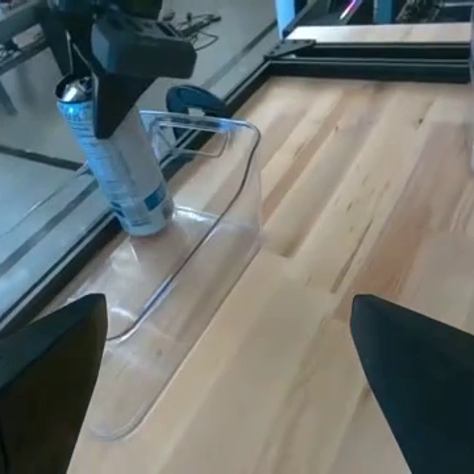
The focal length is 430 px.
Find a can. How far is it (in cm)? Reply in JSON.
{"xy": [121, 162], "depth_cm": 36.1}
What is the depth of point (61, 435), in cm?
8.0
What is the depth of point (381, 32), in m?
0.654
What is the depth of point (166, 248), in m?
0.417
